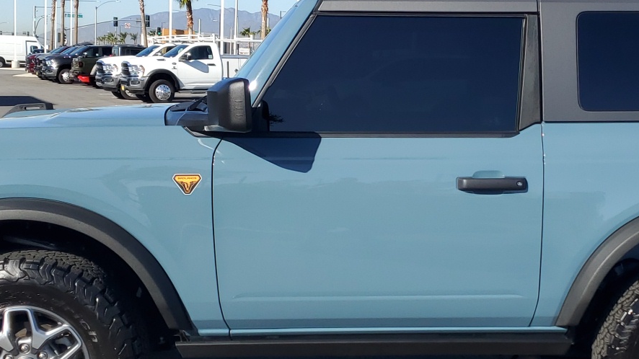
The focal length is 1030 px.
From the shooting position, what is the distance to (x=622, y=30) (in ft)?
13.4

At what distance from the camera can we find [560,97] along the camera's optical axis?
403 centimetres

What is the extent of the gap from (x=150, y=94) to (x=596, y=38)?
1154 inches

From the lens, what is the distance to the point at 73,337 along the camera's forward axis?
13.6 feet

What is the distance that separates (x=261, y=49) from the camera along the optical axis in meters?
4.40

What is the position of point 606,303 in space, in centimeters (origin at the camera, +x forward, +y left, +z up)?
(432, -124, -53)

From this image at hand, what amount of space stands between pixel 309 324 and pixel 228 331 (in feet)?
1.06

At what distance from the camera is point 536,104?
4.04 metres

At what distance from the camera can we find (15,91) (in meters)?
36.9

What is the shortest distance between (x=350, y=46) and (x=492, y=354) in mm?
1375

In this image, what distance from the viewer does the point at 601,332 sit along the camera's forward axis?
4045 mm

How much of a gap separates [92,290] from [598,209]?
6.49 ft

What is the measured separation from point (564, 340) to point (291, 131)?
139cm

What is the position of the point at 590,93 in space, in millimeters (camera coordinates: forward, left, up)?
(4039, -1082, 347)

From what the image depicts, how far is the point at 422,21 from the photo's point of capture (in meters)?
4.13

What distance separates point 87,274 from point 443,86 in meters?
1.56

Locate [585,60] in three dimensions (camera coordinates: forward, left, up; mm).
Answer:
(4068, -1071, 480)

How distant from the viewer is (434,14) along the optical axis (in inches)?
162
